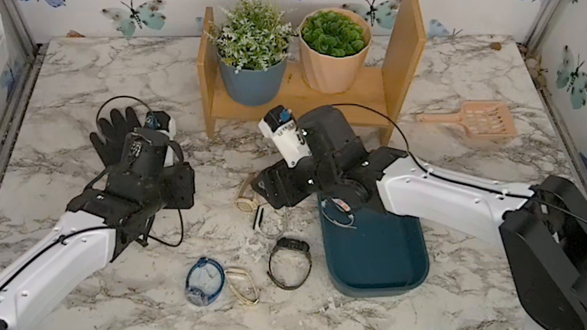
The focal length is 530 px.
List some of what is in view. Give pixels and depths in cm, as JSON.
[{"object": "blue round watch", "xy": [205, 277], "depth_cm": 89.0}, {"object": "black digital watch", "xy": [293, 242], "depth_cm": 87.4}, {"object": "gold bracelet", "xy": [235, 272], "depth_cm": 87.9}, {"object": "blue plant pot", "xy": [256, 87], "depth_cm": 104.4}, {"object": "green leafy plant", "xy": [251, 37], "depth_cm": 90.6}, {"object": "pink plant pot", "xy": [334, 43], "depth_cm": 97.7}]
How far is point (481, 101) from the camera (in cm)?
113.1
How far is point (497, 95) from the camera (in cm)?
114.2
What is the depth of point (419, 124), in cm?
108.6
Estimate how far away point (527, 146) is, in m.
1.057
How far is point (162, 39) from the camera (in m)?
1.244
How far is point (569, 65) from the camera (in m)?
1.136
